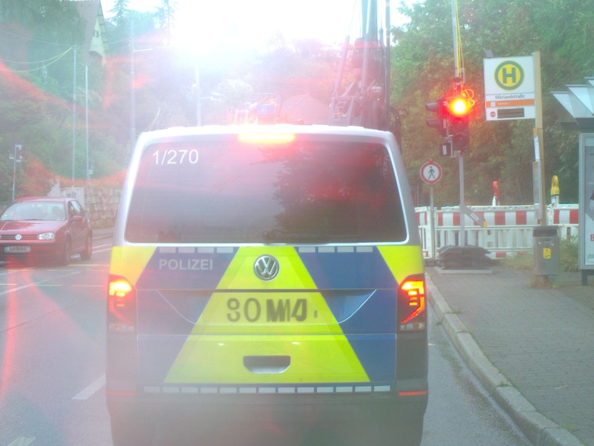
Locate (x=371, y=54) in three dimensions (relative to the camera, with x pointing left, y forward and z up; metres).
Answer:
(-3.27, 57.55, 7.34)

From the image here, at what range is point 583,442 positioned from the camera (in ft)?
24.7

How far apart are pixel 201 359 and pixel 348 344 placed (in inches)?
31.3

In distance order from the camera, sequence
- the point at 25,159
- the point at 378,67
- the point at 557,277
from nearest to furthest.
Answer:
the point at 557,277 < the point at 25,159 < the point at 378,67

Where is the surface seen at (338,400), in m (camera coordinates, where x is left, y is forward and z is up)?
(-0.22, 7.02, -0.94)

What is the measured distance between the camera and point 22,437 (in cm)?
838

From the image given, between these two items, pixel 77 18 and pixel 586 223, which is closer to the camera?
pixel 586 223

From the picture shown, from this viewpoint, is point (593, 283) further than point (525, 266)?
No

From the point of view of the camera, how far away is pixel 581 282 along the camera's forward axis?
66.1ft

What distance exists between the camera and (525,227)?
2395 centimetres

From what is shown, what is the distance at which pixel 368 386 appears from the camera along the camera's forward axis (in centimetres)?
700

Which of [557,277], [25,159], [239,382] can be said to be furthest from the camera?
[25,159]

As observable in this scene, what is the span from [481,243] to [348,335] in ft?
57.5

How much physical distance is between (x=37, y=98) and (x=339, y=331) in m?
38.2

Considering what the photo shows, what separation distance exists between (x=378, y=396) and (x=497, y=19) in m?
28.4

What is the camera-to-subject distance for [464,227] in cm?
2437

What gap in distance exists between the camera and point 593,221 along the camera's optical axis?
18.9 meters

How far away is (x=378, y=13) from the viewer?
58.1 m

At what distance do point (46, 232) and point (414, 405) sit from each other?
2061 centimetres

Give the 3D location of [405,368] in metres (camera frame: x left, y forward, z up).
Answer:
(-0.58, 7.04, -0.78)

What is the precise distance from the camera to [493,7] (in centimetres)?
3415

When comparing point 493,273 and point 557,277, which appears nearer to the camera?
point 557,277

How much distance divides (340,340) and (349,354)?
0.28 ft
